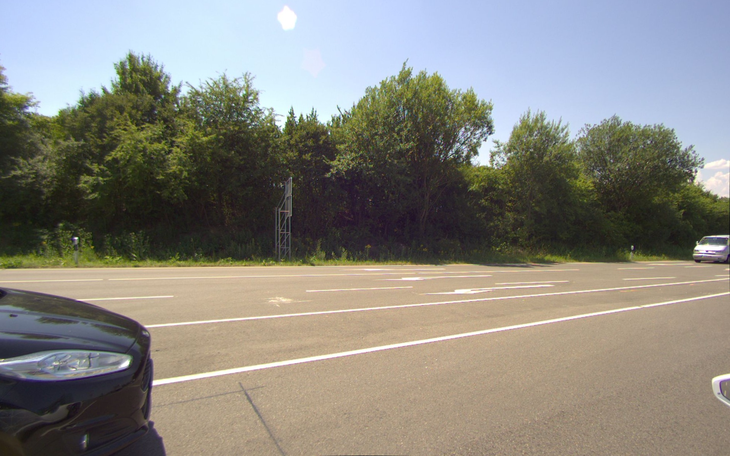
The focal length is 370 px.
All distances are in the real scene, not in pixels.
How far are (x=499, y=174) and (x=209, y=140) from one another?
20.4 meters

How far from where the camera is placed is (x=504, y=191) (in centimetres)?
2830

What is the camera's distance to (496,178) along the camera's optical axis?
28868mm

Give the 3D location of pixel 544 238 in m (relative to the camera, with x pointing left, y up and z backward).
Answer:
(-15.15, -0.59, -32.13)

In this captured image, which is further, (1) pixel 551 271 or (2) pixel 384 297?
(1) pixel 551 271

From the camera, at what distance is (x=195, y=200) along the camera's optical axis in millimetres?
21020

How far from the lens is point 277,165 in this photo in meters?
22.3

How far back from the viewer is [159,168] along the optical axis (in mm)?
18076

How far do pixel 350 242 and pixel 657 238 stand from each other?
36.3 meters

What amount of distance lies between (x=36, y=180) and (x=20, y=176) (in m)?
0.90

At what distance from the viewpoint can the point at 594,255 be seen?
25.3 meters

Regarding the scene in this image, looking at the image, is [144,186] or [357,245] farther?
[357,245]

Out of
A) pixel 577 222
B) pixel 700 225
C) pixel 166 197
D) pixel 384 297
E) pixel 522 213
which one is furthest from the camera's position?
pixel 700 225

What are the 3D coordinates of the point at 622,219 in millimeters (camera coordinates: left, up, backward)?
(-23696, 1029, -34826)

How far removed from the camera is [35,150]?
64.2 feet

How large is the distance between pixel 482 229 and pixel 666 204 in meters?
21.3

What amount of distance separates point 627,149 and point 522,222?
1125 centimetres

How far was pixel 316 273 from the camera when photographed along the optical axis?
44.1 feet

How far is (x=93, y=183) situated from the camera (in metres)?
18.5

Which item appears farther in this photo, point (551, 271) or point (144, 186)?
point (144, 186)

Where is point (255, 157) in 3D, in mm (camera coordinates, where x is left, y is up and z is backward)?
(6735, 4270, -22521)

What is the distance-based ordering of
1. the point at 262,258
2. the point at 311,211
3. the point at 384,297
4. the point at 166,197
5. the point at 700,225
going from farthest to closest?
the point at 700,225 > the point at 311,211 > the point at 166,197 > the point at 262,258 > the point at 384,297

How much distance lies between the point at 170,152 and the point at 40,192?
611 centimetres
